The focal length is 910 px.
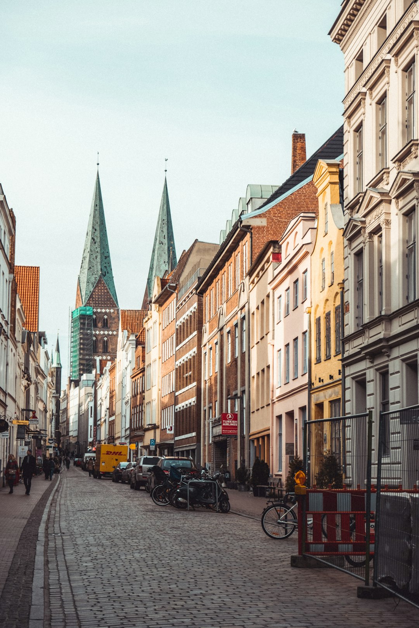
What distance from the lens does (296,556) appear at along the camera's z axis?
1251 centimetres

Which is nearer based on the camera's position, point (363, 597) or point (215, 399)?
point (363, 597)

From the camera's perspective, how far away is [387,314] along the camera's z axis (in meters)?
22.2

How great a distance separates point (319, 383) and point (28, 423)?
2626cm

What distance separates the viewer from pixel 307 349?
3212 centimetres

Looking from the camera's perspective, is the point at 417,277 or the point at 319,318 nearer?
the point at 417,277

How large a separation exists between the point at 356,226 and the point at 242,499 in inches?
460

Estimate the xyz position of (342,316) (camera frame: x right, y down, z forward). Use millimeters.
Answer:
(3987, 64, 27078)

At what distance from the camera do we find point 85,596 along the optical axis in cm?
977

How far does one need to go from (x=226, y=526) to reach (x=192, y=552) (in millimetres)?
5664

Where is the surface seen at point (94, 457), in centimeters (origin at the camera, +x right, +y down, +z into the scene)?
(-971, 1209, 7612)

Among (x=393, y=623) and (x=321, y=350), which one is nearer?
(x=393, y=623)

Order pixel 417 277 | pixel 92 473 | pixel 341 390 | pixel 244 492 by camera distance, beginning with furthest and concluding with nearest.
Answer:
1. pixel 92 473
2. pixel 244 492
3. pixel 341 390
4. pixel 417 277

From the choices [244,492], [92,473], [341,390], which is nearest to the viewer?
[341,390]

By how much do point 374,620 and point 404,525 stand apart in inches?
37.9

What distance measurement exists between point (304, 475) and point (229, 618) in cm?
474

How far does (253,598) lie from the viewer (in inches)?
377

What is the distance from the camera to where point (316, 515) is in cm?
1209

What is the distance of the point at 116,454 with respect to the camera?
62.0 meters

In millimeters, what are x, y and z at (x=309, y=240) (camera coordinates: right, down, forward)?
(3522, -2588, 32031)

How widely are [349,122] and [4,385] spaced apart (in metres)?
25.3

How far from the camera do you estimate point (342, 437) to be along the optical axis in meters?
11.6

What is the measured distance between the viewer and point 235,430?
42500mm
